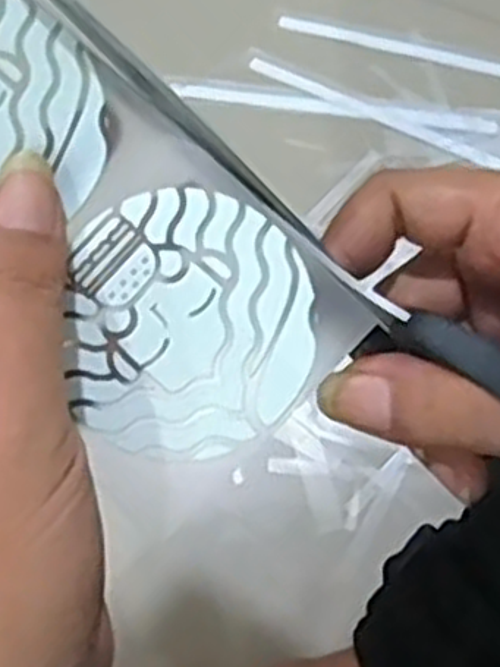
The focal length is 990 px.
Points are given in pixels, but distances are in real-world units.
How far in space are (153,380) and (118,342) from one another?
0.013 meters

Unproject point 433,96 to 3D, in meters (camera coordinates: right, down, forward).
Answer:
(0.131, -0.170, 0.697)

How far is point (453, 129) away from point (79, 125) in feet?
1.592

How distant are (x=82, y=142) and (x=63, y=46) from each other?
2.5cm

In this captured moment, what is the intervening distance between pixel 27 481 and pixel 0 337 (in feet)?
0.110

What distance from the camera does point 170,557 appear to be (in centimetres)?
60.3

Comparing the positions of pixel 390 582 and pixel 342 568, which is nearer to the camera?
pixel 390 582

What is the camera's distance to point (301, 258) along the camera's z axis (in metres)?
0.248

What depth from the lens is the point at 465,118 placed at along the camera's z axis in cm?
68.9

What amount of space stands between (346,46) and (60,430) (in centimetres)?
55.5

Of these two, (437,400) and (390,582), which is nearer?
(437,400)

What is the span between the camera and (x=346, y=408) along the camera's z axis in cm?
26.4

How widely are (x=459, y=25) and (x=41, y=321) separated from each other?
1.872 feet

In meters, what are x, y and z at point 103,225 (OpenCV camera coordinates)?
(-0.038, -0.028, 0.250)

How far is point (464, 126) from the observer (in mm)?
687

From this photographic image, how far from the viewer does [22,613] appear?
207 millimetres

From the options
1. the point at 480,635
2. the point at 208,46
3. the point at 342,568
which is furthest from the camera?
the point at 208,46

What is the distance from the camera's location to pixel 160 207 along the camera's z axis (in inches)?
9.77

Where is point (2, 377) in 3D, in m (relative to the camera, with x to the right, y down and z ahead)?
(-0.055, 0.009, 0.219)

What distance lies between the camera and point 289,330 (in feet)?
0.822

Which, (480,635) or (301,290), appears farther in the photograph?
(480,635)

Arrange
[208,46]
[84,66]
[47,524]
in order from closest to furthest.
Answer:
[47,524]
[84,66]
[208,46]

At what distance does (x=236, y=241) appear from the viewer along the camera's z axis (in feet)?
0.814
